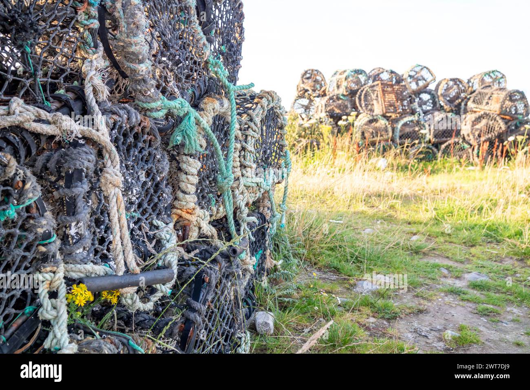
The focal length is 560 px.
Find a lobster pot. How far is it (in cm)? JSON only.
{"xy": [259, 134], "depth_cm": 194.7}
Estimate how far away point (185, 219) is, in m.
1.534
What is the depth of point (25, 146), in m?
1.154
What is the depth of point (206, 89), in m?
1.654
